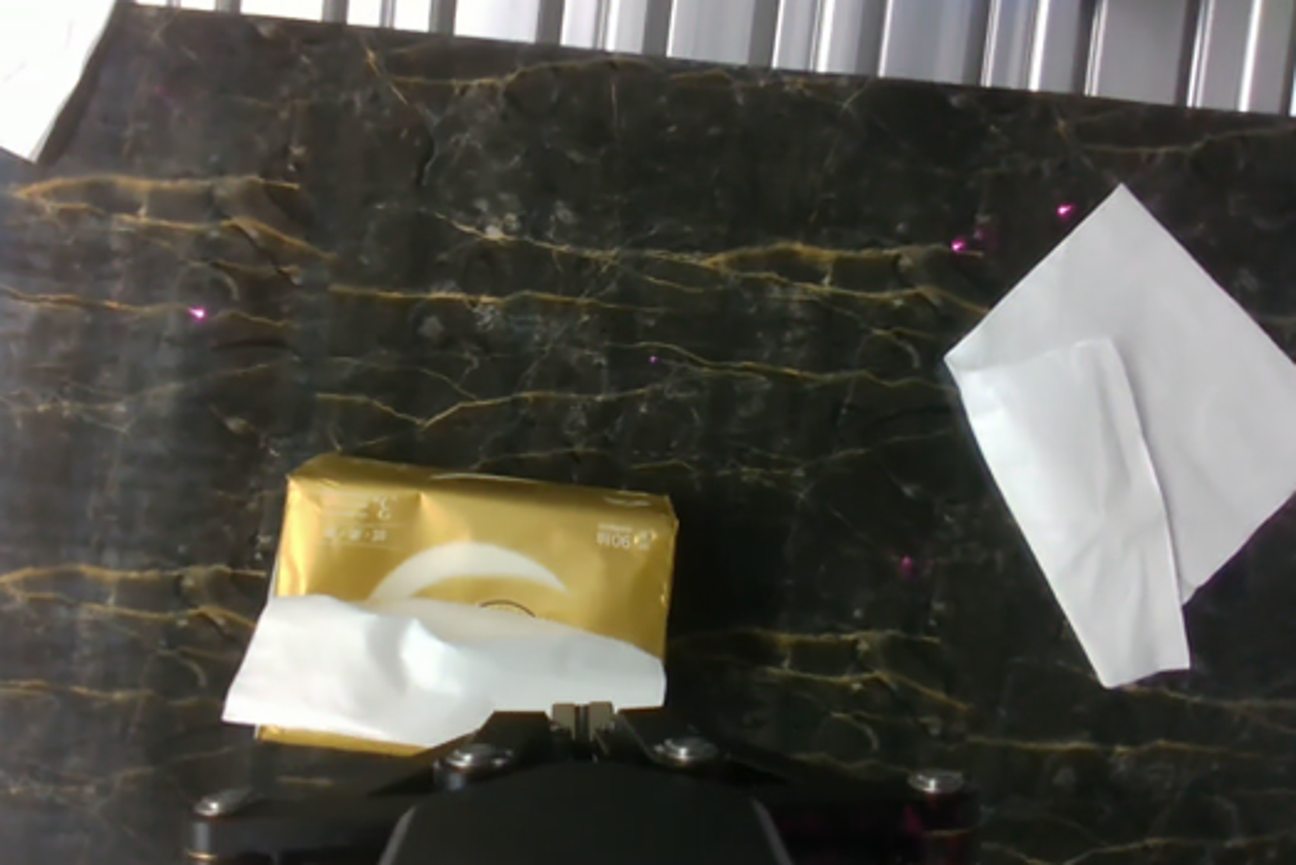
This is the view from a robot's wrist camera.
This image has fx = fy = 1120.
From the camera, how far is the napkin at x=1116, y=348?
Roughly 42.3 cm.
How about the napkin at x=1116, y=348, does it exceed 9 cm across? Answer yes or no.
yes
